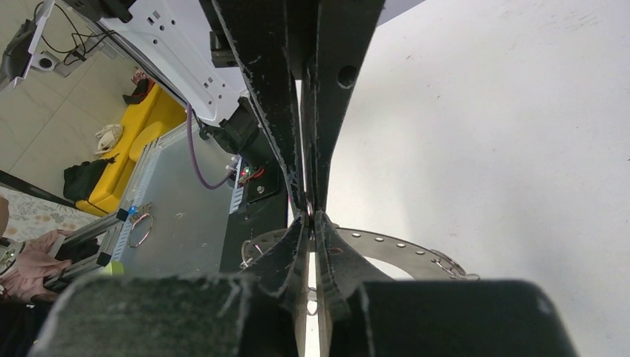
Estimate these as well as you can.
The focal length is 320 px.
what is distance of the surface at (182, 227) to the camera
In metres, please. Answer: 0.667
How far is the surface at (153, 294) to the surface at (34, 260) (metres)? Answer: 1.096
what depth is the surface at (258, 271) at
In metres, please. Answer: 0.081
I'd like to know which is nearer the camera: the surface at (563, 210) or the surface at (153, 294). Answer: surface at (153, 294)
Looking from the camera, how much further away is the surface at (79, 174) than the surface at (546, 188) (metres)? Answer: 2.080
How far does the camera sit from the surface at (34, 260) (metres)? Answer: 0.834
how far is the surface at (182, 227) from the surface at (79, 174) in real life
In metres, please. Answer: 2.319
